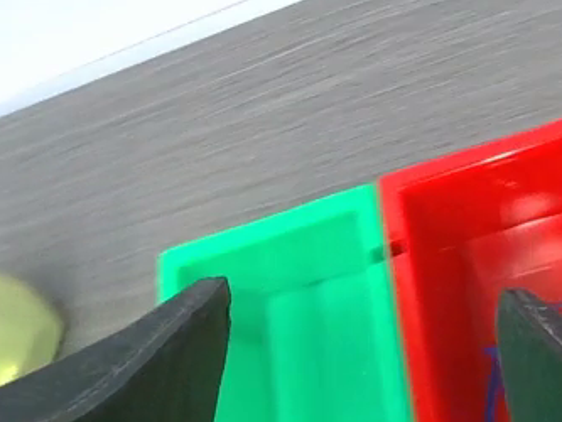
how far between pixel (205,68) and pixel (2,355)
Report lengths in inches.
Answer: approximately 9.1 in
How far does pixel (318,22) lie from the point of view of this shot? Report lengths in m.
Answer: approximately 0.445 m
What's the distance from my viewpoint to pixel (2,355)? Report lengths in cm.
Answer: approximately 41.7 cm
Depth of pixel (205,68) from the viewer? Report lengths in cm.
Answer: approximately 48.8 cm
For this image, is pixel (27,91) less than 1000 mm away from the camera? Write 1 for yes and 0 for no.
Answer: 1
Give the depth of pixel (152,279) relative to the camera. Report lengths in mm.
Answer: approximately 446 mm
